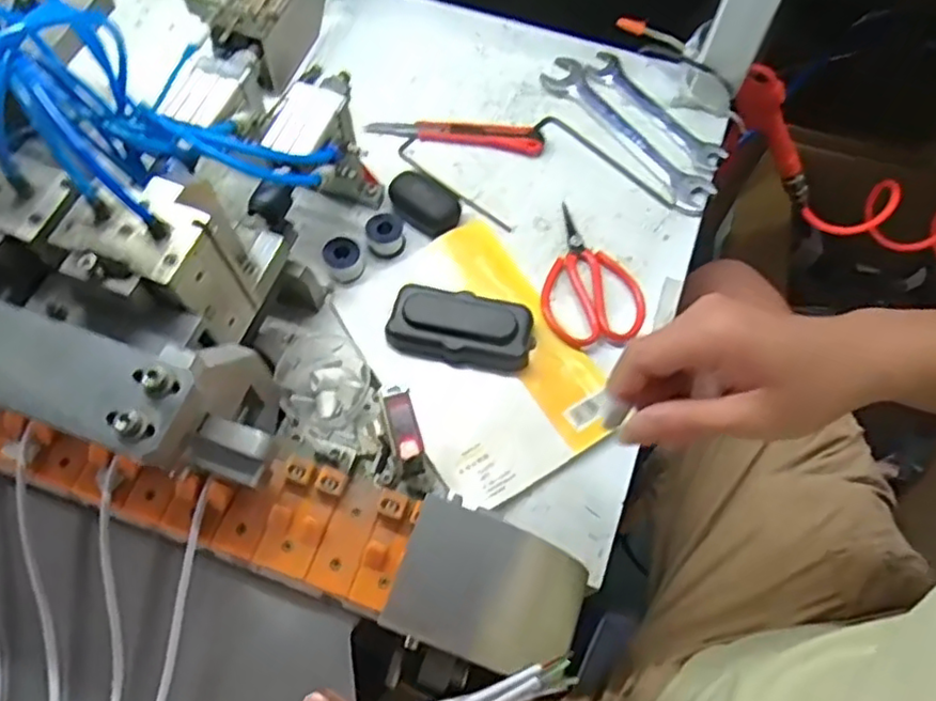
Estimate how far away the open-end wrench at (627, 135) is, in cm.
60.3
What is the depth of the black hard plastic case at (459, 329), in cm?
50.6
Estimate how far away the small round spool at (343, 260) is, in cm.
53.7
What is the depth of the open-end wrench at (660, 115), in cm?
60.9
